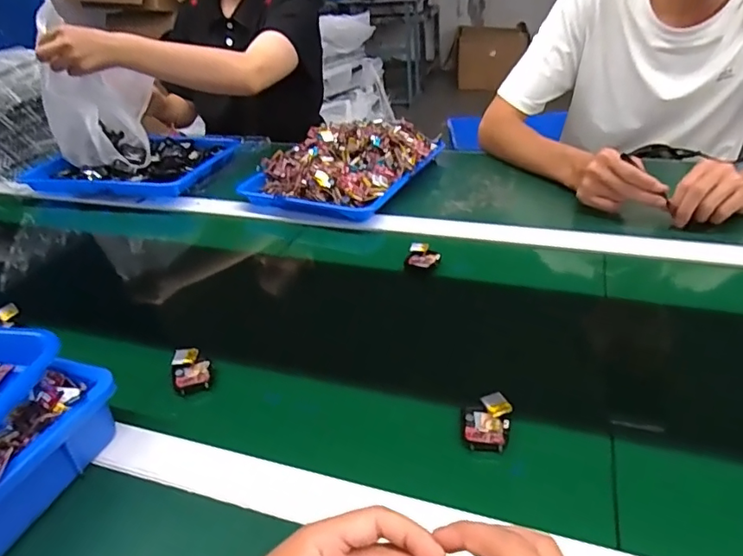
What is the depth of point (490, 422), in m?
0.439
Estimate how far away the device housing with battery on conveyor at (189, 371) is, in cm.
52.5
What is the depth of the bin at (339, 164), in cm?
88.9
